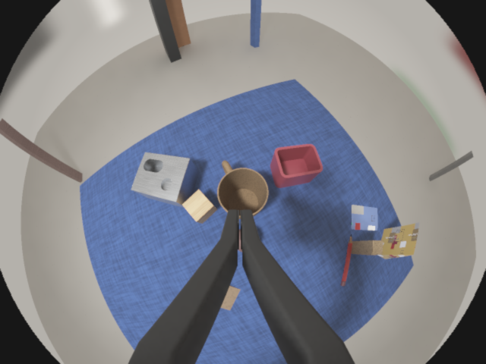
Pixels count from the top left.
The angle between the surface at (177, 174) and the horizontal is 0 degrees.
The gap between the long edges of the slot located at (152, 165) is 2.4 cm.
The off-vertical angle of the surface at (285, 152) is 1 degree.
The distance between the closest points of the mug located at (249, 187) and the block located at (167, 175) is 5.4 cm.
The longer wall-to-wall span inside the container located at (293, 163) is 7.2 cm.
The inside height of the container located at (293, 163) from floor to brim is 5.1 cm.
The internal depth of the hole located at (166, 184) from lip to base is 0.7 cm.
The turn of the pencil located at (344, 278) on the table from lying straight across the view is 78 degrees.
